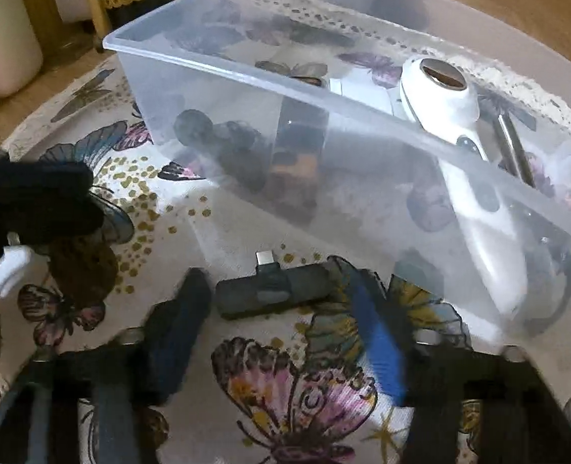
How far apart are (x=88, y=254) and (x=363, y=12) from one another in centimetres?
23.4

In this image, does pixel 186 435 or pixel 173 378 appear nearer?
pixel 173 378

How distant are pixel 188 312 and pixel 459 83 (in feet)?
0.56

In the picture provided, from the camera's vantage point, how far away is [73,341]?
4.22 inches

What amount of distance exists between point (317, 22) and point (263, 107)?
0.20 meters

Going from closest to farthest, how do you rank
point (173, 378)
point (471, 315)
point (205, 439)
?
point (173, 378) < point (205, 439) < point (471, 315)

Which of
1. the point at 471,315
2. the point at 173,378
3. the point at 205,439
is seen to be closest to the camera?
the point at 173,378

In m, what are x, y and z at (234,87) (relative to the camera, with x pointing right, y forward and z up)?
(-0.015, 0.084, 0.042)

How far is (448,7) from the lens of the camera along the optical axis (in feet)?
0.45

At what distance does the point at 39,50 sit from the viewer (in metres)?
0.23

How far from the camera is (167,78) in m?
0.10

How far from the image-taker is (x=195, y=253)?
0.430 ft

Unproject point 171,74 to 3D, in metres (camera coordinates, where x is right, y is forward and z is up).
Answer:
(-0.040, 0.094, 0.054)

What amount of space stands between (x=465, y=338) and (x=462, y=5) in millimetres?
186

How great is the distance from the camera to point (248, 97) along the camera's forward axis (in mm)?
85

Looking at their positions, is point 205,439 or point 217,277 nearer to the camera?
point 205,439

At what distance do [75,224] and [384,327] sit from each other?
0.372 ft

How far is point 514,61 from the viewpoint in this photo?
0.456 feet

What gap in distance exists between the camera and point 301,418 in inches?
3.88

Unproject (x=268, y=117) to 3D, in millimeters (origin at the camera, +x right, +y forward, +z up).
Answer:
(-5, 88, 34)

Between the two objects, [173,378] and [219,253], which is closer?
[173,378]

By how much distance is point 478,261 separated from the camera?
8.8cm

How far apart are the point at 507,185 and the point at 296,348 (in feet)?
0.29
